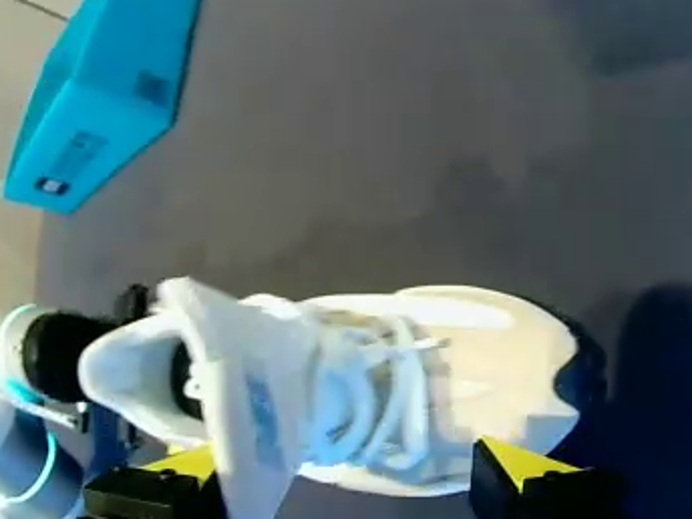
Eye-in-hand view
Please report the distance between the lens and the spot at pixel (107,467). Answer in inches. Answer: 17.0 inches
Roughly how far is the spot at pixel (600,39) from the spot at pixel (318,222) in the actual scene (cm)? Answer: 22.5 centimetres
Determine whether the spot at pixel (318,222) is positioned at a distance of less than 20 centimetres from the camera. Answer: No
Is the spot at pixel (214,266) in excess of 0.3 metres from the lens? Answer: Yes
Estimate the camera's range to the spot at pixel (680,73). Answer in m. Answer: 0.167 metres
